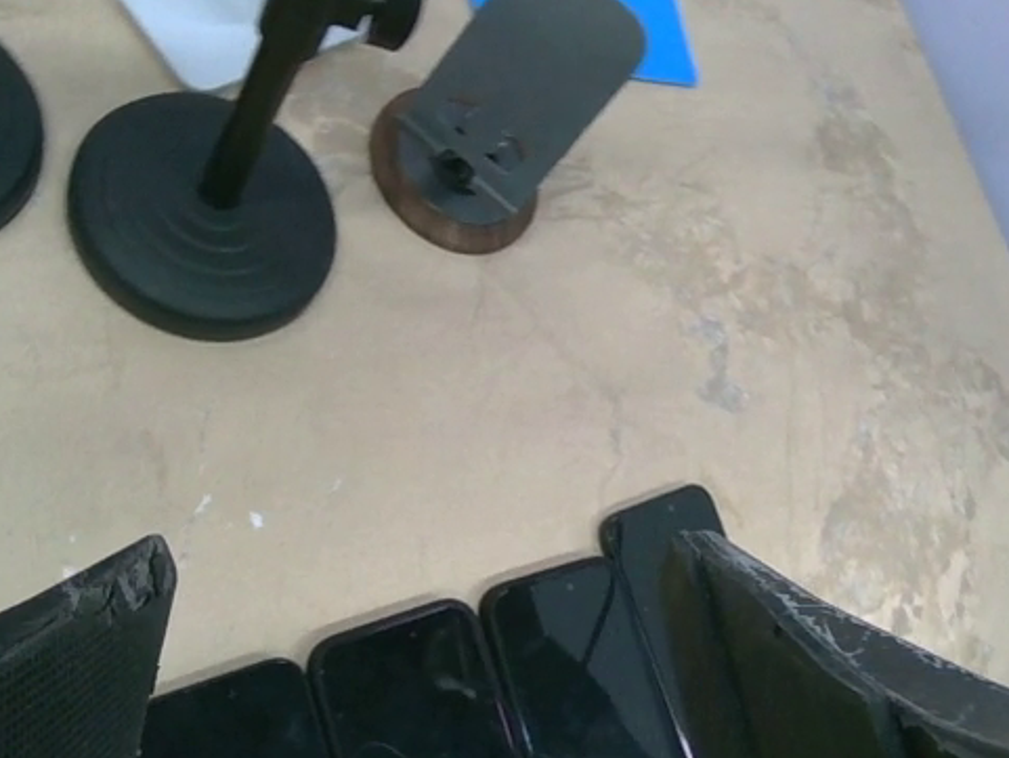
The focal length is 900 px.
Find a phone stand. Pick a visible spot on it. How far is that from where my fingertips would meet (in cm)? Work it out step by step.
Where the fingertips would meet: pixel (433, 554), depth ≈ 14.8 cm
Phone stand: pixel (470, 135), depth ≈ 39.9 cm
Forward = object depth - fingertip depth = 39.9 - 14.8 = 25.1 cm
Right of the fingertips ≈ 0.3 cm
Down from the fingertips ≈ -14.3 cm
Straight-line distance = √(forward² + right² + down²) = √(25.1² + 0.3² + (-14.3)²) = 28.9 cm
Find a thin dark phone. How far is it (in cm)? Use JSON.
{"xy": [563, 628], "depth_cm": 39.8}
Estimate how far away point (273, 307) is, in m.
0.38
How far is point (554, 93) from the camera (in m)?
0.39
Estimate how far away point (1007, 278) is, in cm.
68.9
